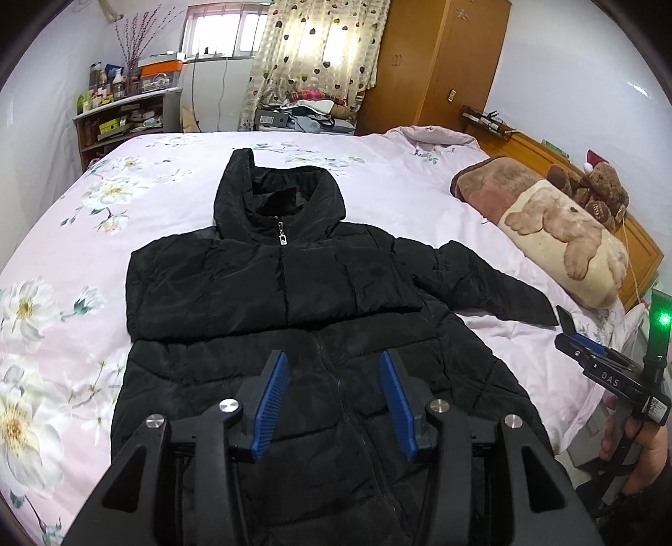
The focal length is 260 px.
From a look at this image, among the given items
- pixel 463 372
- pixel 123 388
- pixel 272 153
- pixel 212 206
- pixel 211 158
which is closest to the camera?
pixel 123 388

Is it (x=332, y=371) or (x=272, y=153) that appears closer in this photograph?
(x=332, y=371)

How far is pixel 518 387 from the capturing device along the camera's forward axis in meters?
0.28

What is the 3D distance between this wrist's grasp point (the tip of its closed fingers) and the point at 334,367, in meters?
0.16

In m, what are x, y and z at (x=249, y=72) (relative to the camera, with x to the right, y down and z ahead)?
(-0.566, -1.505, 1.276)

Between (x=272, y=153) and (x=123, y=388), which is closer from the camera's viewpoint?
(x=123, y=388)

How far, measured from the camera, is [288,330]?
29.9 centimetres

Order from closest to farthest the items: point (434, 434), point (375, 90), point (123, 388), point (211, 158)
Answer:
1. point (434, 434)
2. point (123, 388)
3. point (211, 158)
4. point (375, 90)

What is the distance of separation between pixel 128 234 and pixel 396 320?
1.607ft

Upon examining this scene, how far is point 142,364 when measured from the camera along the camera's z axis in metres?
0.22

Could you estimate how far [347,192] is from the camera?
0.65 metres

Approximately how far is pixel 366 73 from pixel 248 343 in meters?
2.00

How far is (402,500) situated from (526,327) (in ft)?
1.48

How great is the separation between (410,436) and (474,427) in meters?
0.02

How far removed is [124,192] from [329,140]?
2.875 ft

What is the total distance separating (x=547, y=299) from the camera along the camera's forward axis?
1.613 feet

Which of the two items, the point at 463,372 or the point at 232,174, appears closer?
the point at 463,372

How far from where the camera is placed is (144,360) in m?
0.22

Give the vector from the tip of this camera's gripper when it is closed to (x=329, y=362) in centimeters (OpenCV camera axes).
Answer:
(-0.1, 5.0, 15.6)

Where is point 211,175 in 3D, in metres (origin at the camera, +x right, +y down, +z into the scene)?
(-0.314, -0.294, 0.585)

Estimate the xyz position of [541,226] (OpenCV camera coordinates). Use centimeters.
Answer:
(65.7, -19.2, 59.2)

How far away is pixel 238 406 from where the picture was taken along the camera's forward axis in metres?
0.07

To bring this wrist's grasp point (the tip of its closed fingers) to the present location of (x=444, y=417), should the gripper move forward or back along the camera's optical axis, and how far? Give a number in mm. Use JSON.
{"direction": "back", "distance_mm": 62}

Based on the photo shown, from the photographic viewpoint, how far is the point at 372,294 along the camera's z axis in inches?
13.67

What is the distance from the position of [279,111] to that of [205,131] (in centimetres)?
60.3

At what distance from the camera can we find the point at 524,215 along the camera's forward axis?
0.64 metres

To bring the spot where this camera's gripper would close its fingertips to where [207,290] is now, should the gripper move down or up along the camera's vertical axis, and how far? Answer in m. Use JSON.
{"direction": "up", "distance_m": 0.032}
